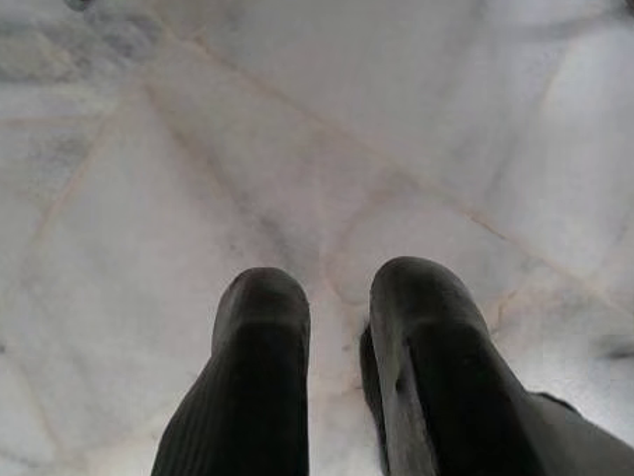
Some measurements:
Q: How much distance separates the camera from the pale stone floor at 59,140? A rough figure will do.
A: That's 67 cm.
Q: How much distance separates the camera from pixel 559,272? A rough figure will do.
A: That's 64 cm.
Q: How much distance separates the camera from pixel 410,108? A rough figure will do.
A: That's 66 cm.
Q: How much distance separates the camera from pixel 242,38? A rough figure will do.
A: That's 67 cm.
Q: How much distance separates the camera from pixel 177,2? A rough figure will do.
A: That's 67 cm.
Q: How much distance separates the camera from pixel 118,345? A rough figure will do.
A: That's 66 cm.
